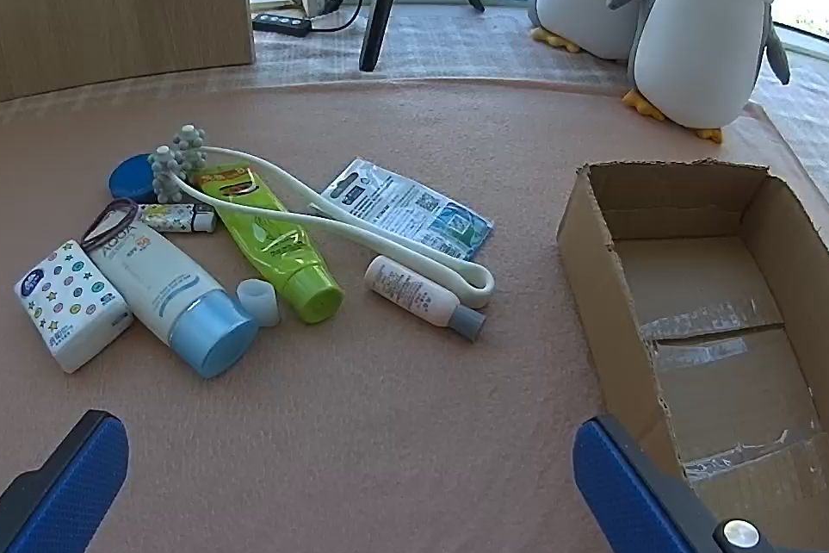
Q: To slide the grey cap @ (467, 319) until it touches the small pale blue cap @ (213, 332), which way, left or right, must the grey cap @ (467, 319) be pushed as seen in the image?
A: left
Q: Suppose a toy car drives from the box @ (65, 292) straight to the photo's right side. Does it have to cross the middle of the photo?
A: yes
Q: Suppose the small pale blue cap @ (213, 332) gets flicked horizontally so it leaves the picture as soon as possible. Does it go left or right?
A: left
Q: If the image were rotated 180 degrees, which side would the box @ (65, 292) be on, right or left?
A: right
